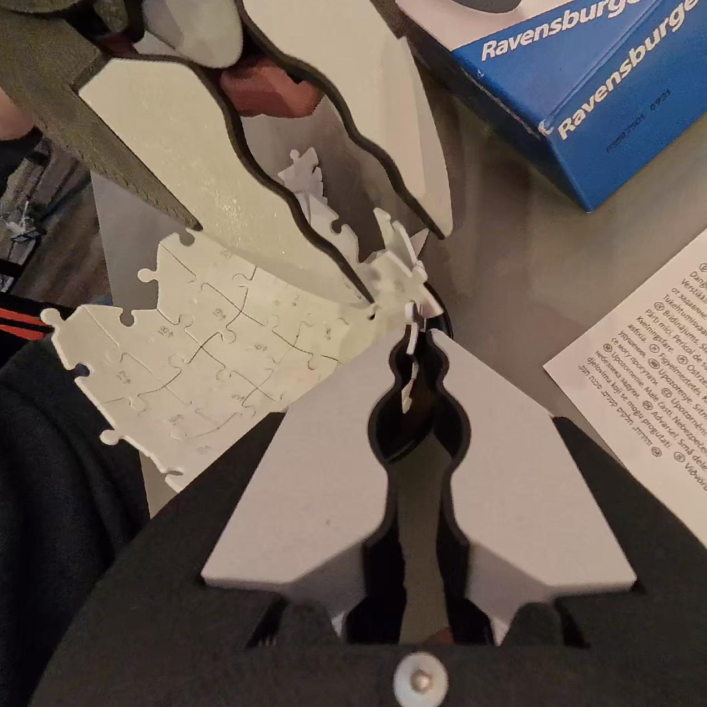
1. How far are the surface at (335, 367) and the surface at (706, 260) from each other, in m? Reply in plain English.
About 0.133 meters.
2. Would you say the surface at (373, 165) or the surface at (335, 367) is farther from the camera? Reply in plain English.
That's the surface at (373, 165).
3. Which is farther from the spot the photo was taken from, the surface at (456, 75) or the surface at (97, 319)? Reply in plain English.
It's the surface at (97, 319).
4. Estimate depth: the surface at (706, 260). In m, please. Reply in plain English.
The depth is 0.118 meters.
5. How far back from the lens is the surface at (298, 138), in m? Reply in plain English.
About 0.273 meters from the camera.
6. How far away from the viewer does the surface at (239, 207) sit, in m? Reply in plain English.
About 0.137 meters.
